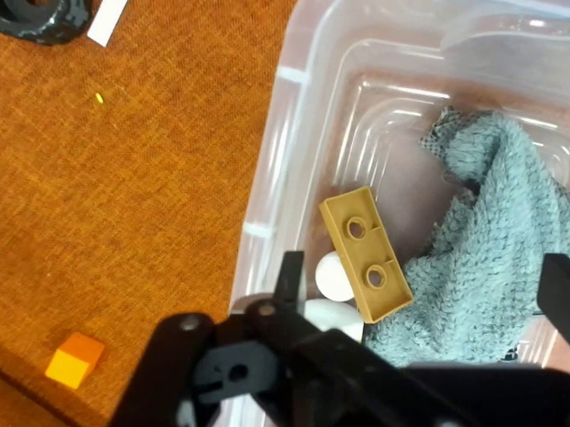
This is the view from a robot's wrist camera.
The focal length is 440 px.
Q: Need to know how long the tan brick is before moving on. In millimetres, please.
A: about 89 mm
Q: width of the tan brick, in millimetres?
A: about 38 mm
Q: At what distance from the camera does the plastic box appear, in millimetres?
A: about 196 mm
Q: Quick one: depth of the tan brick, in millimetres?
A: about 301 mm
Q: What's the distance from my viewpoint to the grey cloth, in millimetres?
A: about 275 mm
